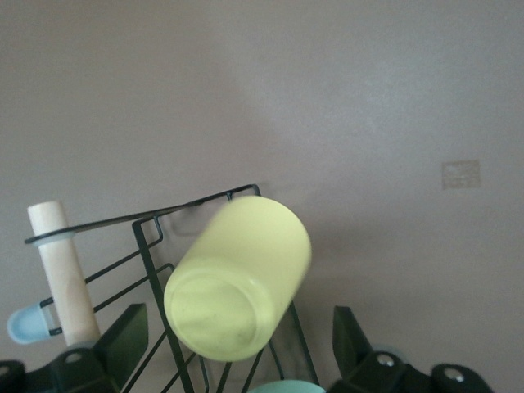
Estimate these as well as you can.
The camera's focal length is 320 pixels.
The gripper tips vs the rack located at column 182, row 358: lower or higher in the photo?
Higher.
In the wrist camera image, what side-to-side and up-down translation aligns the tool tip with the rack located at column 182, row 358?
Left: 71 mm, down: 122 mm.
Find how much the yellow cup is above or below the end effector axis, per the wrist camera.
Up: 21 mm.
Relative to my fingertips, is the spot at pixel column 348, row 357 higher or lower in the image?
Lower.
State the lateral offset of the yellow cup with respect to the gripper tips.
Left: 4 mm.
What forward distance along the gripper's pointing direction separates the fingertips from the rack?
145 mm.
